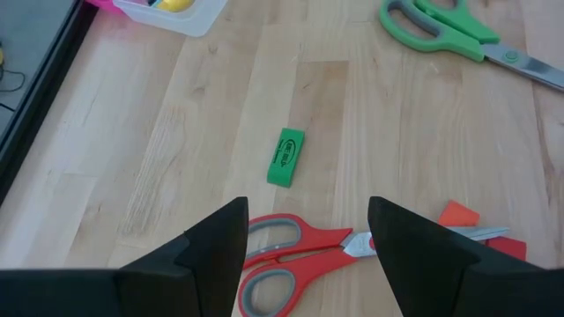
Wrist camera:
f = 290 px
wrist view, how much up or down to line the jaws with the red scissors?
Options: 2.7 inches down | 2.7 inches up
2.7 inches down
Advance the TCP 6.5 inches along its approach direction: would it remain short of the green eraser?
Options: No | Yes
No
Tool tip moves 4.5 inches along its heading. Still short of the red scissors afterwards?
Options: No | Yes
No
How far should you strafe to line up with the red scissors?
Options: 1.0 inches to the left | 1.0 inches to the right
1.0 inches to the right
